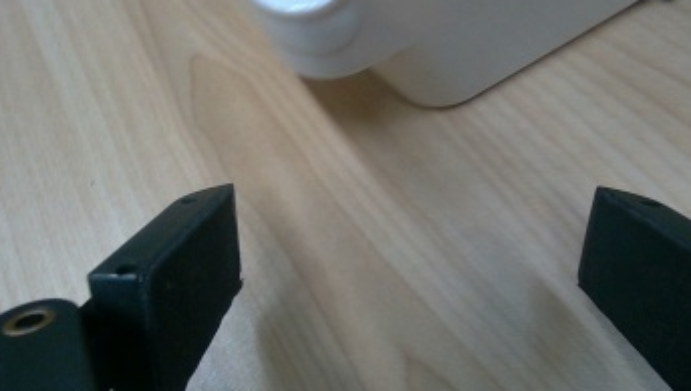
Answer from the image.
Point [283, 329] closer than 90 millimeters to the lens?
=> no
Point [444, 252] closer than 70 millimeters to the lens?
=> no
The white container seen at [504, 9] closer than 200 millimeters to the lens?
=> yes
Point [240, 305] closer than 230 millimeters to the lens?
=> yes
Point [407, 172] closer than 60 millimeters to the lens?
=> no
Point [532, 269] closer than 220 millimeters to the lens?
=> yes
